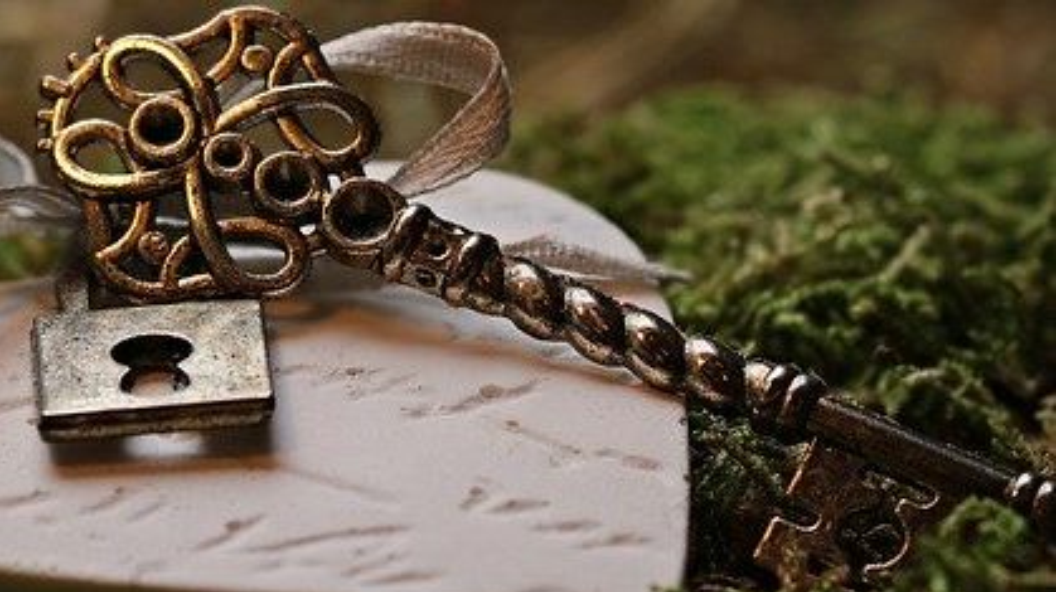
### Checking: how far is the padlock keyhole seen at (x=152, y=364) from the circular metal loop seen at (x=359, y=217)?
1.6 cm

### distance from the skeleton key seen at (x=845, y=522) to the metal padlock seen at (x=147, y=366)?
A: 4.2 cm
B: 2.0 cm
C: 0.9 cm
A

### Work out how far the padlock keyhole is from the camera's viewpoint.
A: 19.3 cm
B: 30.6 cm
A

